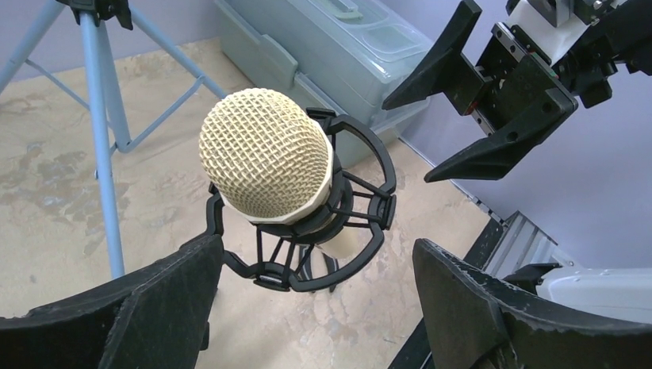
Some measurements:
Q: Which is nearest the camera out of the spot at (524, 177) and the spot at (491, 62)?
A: the spot at (491, 62)
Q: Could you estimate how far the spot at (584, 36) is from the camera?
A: roughly 0.284 meters
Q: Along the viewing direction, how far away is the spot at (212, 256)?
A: roughly 0.135 meters
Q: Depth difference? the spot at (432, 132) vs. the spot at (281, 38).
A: roughly 0.158 meters
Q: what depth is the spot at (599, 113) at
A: roughly 0.531 meters
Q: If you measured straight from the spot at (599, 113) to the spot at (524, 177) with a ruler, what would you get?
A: roughly 0.169 meters
